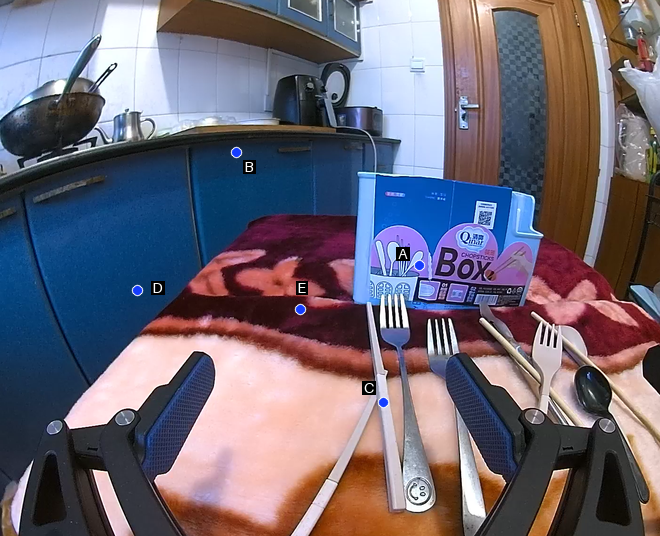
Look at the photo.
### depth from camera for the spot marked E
10.1 inches

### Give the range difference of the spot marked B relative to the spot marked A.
16.8 inches

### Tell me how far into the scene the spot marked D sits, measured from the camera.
20.8 inches

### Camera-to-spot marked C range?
6.0 inches

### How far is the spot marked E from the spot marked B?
22.5 inches

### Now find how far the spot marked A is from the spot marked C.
5.1 inches

